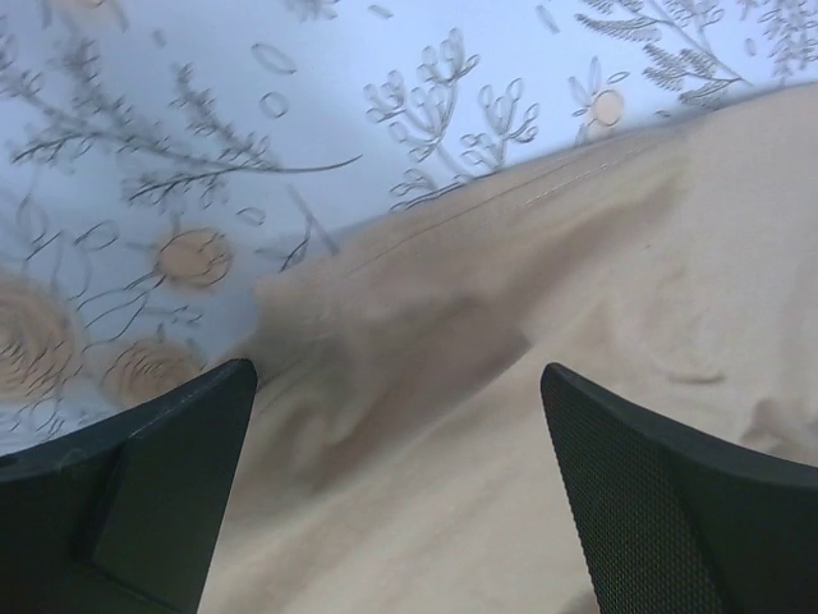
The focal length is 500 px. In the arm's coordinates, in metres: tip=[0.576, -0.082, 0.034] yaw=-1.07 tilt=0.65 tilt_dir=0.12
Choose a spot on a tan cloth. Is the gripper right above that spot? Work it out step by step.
Tan cloth: pixel (646, 261)
Where the gripper would land: (383, 356)
Gap right in the picture ≈ 0.094 m
Gap up in the picture ≈ 0.028 m
Picture right, in the arm's axes = (cos(yaw), sin(yaw)) = (cos(-1.07), sin(-1.07)) = (0.480, -0.877)
Picture up, in the arm's axes = (-sin(yaw), cos(yaw)) = (0.877, 0.480)
Move = gap right × picture right + gap up × picture up = 0.094 × (0.480, -0.877) + 0.028 × (0.877, 0.480) = (0.070, -0.069) m
Target = tip + move = (0.576, -0.082) + (0.070, -0.069) = (0.646, -0.151) m
Length of the move = √(0.070² + (-0.069)²) = 0.098 m
Lined up (within 0.02 m)? 0.098 ≥ 0.02, so no
